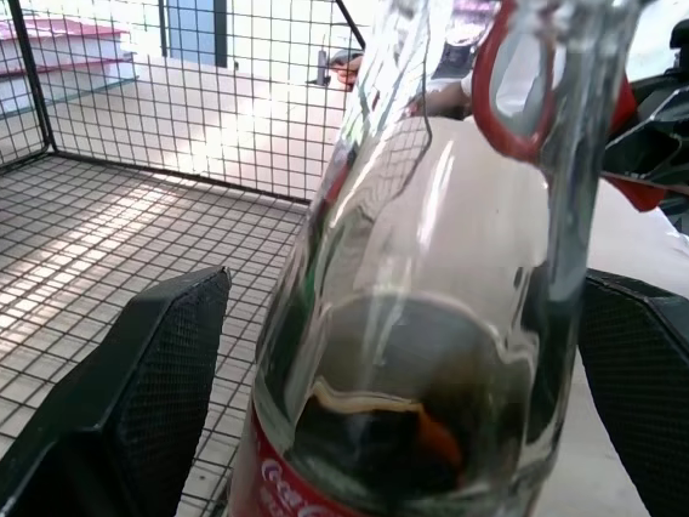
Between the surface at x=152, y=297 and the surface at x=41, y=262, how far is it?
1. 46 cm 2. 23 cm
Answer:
2
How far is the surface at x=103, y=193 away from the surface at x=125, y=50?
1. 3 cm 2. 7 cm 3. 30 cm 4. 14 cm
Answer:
3
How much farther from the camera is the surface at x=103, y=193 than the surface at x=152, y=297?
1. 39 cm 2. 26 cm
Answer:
2
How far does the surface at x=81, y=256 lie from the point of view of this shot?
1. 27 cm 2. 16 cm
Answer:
1
